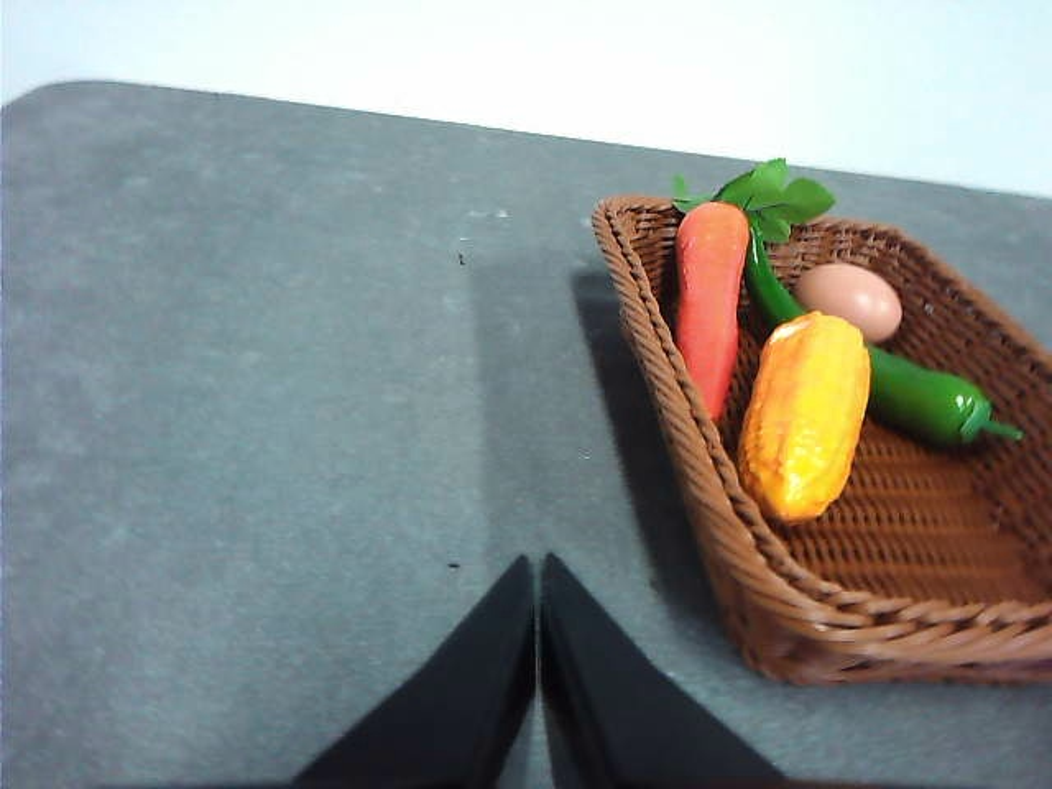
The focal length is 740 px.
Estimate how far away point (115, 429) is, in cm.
30.5
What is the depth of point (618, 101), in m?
0.71
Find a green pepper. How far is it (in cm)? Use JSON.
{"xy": [921, 396], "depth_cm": 34.5}
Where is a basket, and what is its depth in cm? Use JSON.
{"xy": [855, 613], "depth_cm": 19.9}
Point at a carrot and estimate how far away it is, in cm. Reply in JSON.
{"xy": [710, 299], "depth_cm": 36.6}
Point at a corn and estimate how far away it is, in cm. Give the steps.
Pixel: (804, 416)
Edge pixels: (749, 404), (860, 431)
Span in pixels = √((860 − 749)² + (431 − 404)²) = 114 px
True span ≈ 4.4 cm
Distance from the camera = focal length × true span / span in pixels = 740 × 4.4 / 114 = 28.6 cm
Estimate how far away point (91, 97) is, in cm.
61.9
